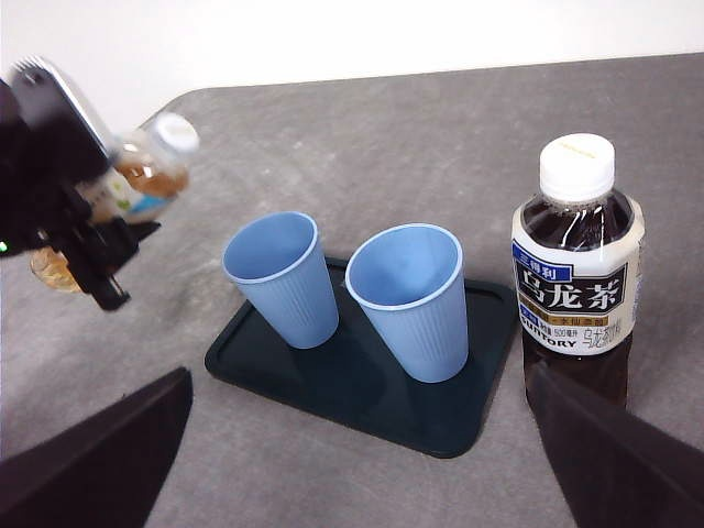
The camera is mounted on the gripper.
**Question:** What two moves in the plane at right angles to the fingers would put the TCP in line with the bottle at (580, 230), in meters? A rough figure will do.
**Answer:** right: 0.10 m, up: 0.01 m

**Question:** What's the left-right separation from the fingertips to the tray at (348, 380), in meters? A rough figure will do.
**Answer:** left: 0.01 m

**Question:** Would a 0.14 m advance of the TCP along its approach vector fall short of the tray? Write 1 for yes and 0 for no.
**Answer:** 1

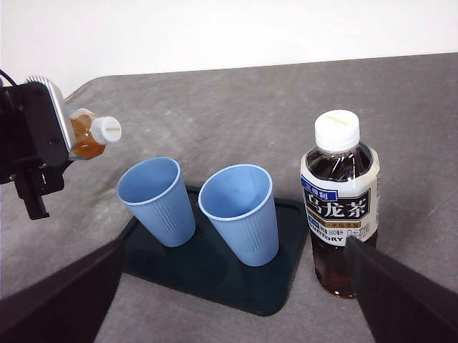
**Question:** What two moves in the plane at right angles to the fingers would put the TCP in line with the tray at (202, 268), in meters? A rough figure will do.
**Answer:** left: 0.04 m, down: 0.18 m

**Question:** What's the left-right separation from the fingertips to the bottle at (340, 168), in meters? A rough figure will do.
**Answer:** right: 0.08 m

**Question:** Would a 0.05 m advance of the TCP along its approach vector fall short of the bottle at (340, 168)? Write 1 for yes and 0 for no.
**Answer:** 1

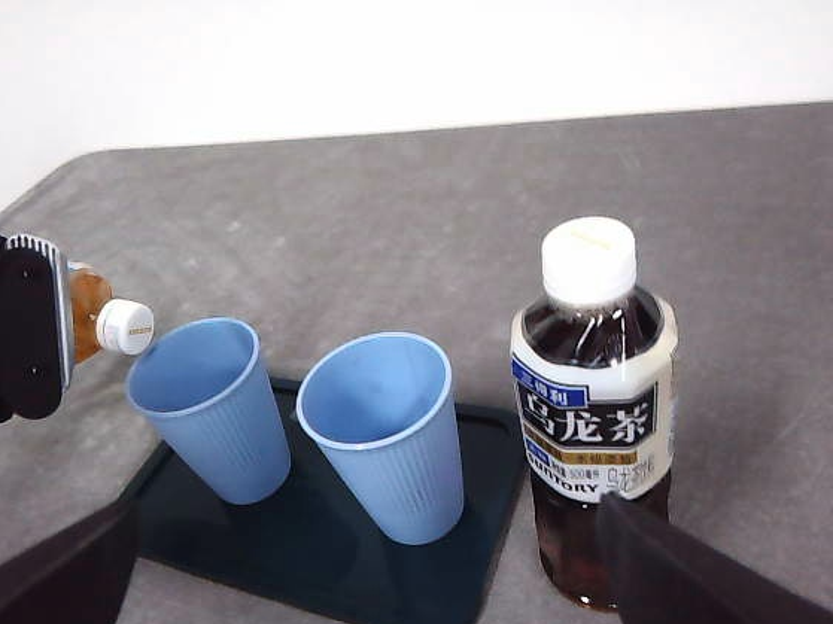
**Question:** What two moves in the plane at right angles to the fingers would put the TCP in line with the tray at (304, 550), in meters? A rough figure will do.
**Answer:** left: 0.04 m, down: 0.18 m

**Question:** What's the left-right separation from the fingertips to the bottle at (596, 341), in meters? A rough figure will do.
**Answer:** right: 0.08 m

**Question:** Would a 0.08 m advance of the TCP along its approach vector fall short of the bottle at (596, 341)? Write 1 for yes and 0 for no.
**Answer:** 1

